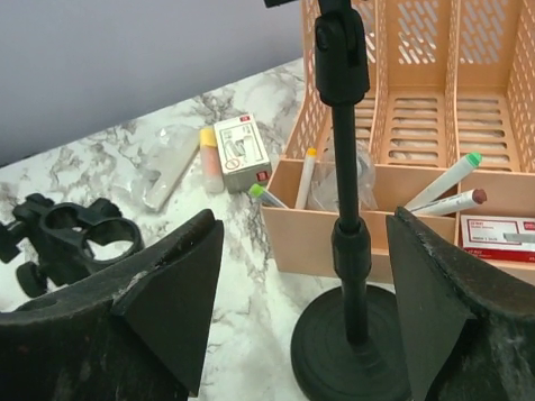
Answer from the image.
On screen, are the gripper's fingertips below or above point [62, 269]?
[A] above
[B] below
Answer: A
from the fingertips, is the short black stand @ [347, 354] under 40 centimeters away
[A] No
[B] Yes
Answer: B
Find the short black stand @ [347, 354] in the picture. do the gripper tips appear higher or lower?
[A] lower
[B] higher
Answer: B
